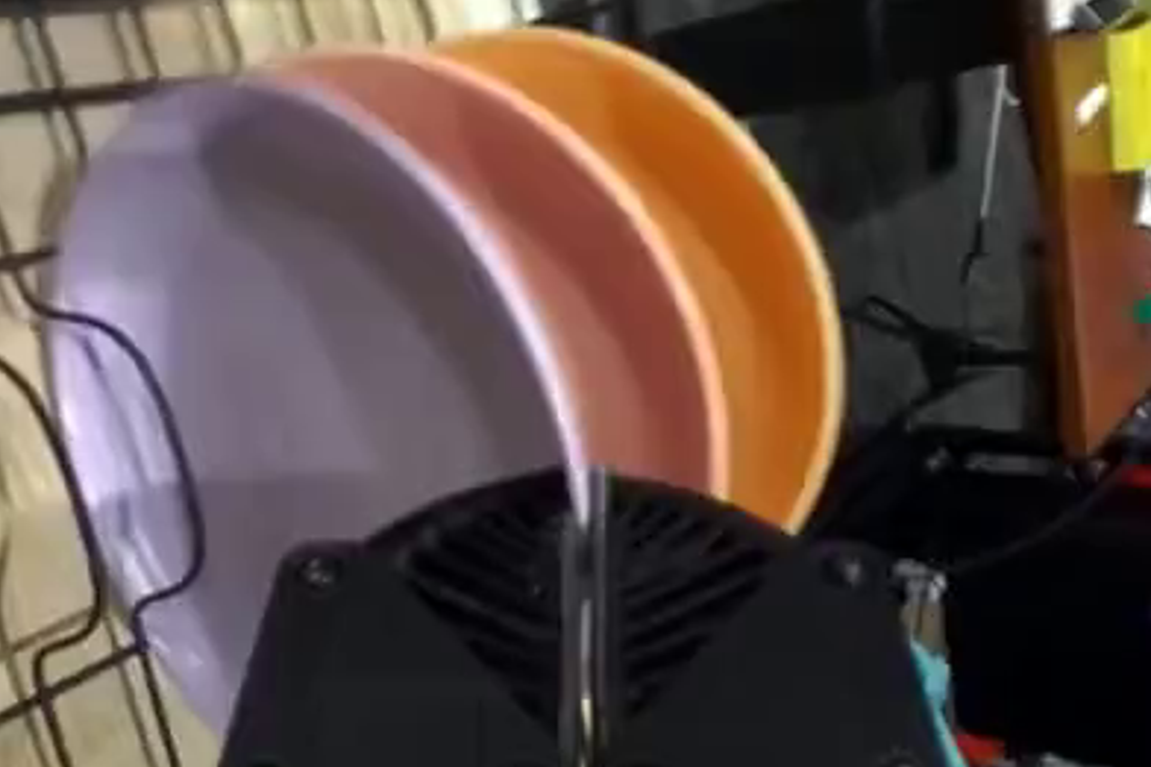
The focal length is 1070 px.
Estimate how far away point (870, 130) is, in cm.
260.5
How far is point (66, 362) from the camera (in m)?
0.268
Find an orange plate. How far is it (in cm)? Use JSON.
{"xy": [685, 154], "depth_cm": 27.7}
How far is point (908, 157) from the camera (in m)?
2.763
